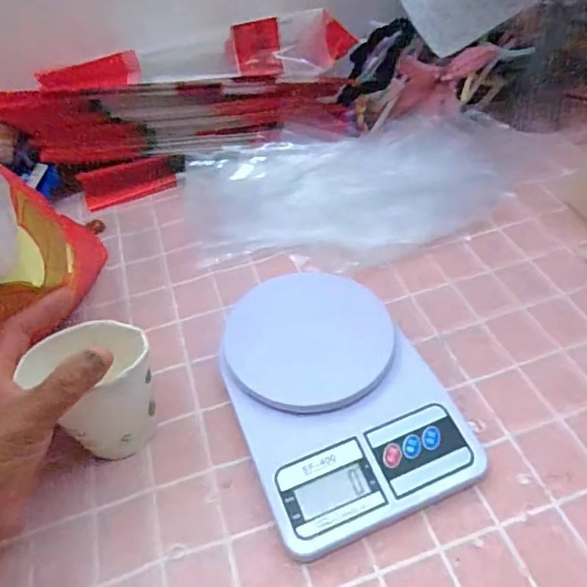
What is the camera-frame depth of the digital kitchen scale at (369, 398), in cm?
37.1
